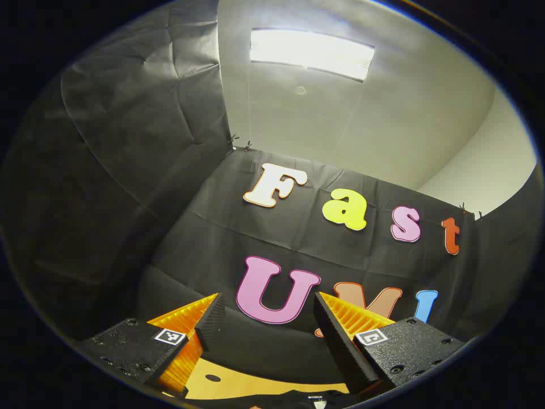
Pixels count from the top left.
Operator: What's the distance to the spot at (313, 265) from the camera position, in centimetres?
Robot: 65.6 centimetres
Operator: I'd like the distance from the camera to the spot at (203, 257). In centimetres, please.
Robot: 67.5 centimetres
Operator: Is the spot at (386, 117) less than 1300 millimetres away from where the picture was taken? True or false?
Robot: True
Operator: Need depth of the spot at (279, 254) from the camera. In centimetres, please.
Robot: 69.1 centimetres
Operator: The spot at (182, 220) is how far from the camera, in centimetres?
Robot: 78.1 centimetres
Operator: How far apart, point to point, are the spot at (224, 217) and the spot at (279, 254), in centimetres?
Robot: 31.3 centimetres
